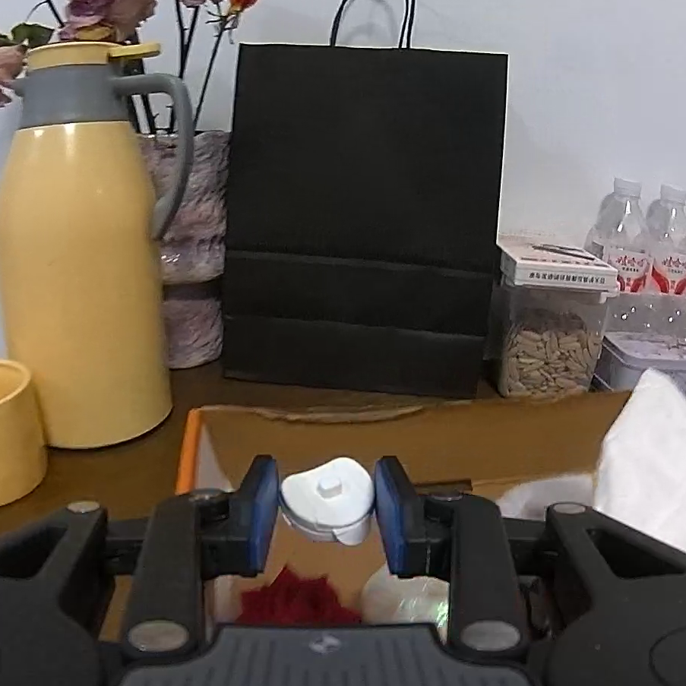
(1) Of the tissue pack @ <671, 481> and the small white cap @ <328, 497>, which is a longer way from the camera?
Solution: The tissue pack
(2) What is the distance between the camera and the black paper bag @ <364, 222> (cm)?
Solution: 50.4 centimeters
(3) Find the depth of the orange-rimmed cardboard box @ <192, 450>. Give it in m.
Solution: 0.295 meters
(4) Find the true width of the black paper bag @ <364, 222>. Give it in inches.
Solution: 9.8 inches
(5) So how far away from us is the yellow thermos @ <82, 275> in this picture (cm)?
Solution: 37.6 centimeters
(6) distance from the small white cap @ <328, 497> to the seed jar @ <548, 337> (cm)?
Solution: 42.9 centimeters
